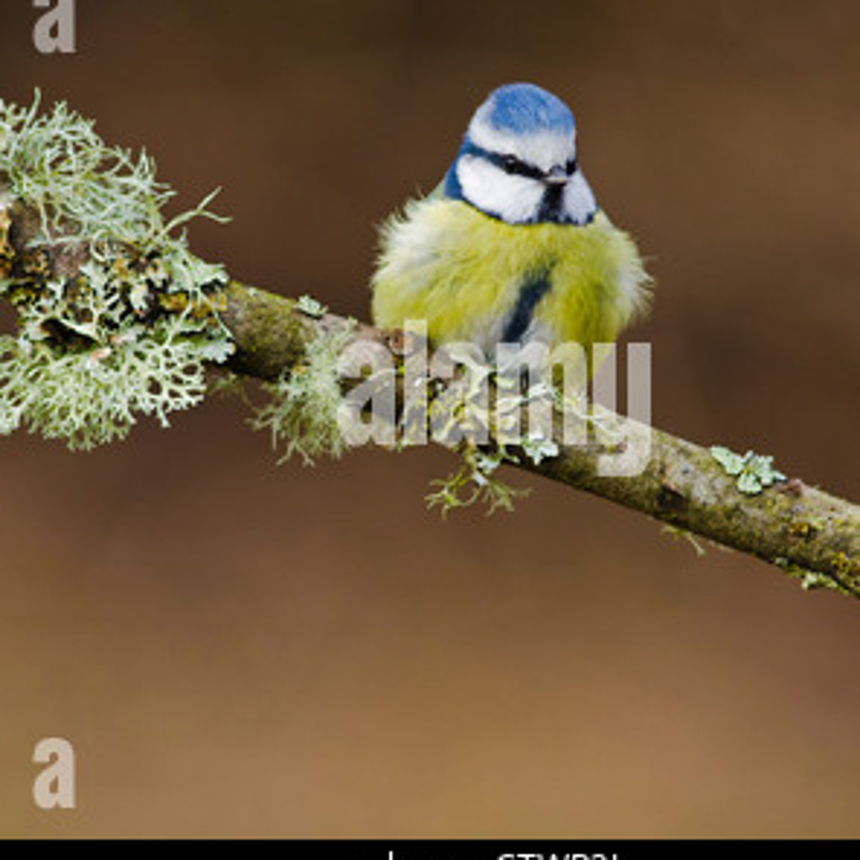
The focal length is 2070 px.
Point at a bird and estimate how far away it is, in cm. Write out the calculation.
Location: (509, 239)
Opposite edges: (463, 341), (570, 111)
Apparent span = √((570 − 463)² + (341 − 111)²) = 254 px
Actual span ≈ 4.8 cm
Distance = focal length × actual span ÷ apparent span = 2070 × 4.8 ÷ 254 = 39.1 cm
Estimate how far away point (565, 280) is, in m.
0.39
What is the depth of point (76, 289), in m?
0.32
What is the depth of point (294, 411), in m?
0.34
